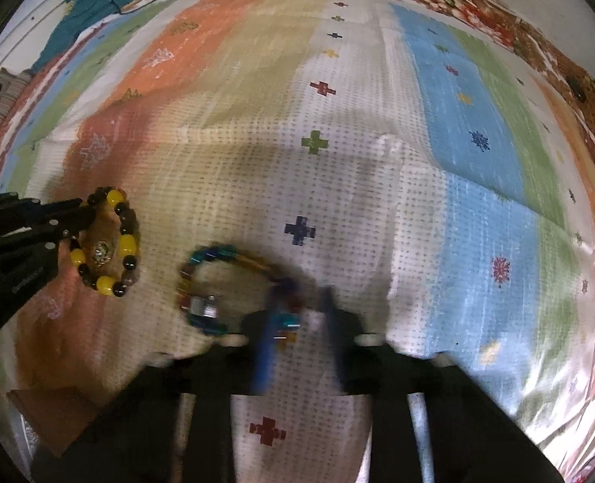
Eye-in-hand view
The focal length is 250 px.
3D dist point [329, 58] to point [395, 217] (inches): 6.2
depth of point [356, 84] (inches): 6.4
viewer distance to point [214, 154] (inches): 5.7
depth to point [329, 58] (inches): 6.8
